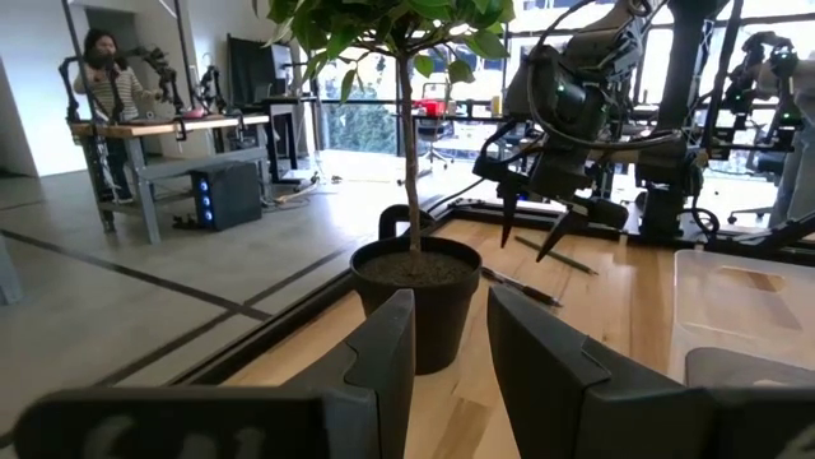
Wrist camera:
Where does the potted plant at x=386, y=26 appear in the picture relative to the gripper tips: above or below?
The potted plant at x=386, y=26 appears above the gripper tips in the picture.
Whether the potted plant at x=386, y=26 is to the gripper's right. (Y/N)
N
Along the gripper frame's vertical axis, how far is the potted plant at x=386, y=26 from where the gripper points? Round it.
Shift 0.09 m up.
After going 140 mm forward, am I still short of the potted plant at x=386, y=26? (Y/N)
Y
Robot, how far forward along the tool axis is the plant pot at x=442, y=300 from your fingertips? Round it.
0.20 m more.
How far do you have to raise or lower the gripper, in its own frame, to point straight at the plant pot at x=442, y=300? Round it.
It's 0.11 m down.
